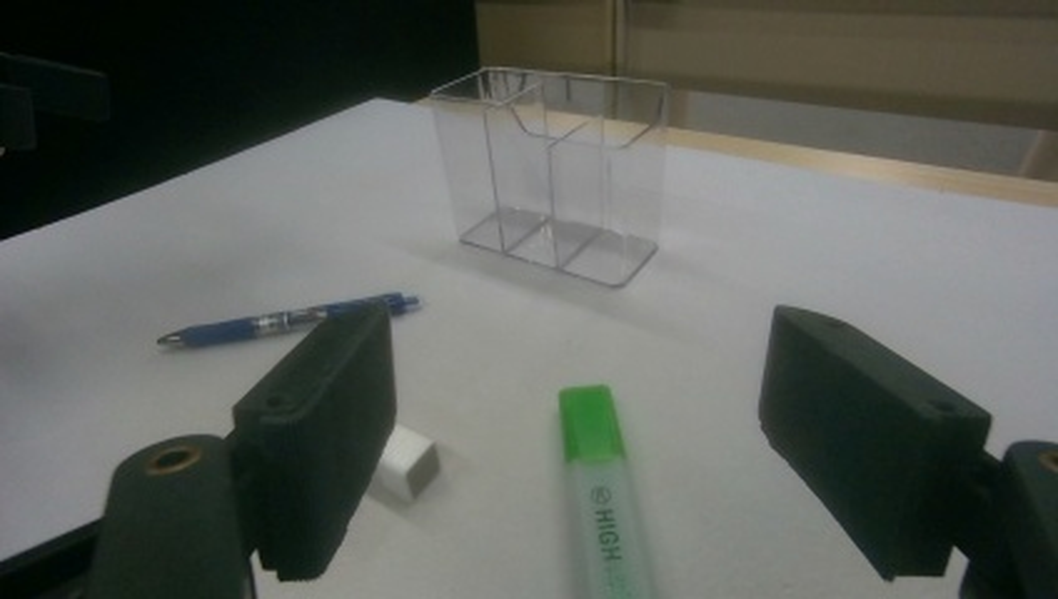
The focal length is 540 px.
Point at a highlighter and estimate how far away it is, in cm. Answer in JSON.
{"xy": [605, 502], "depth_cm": 18.8}
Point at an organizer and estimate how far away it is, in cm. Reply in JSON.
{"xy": [530, 138], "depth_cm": 28.9}
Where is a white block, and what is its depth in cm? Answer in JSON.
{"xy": [410, 465], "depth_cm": 20.3}
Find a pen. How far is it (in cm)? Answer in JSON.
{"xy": [240, 330], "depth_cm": 30.2}
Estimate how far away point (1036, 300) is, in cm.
28.1
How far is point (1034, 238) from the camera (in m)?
0.325
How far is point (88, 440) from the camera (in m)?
0.253
